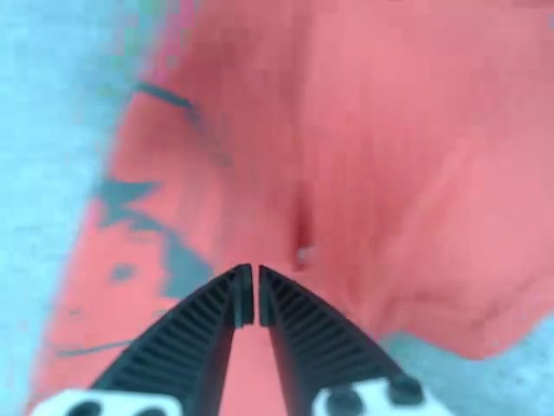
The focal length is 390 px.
farther item, the spot at pixel (219, 265) vs the spot at pixel (209, 321) = the spot at pixel (219, 265)
line length the spot at pixel (306, 340) to the spot at pixel (315, 386) = 1.5 cm
d(the spot at pixel (219, 265), the spot at pixel (210, 270)) = 0.5 cm
deeper object, the spot at pixel (210, 270) vs the spot at pixel (90, 372) = the spot at pixel (90, 372)
the spot at pixel (205, 361) distance from viewpoint = 9.0 cm
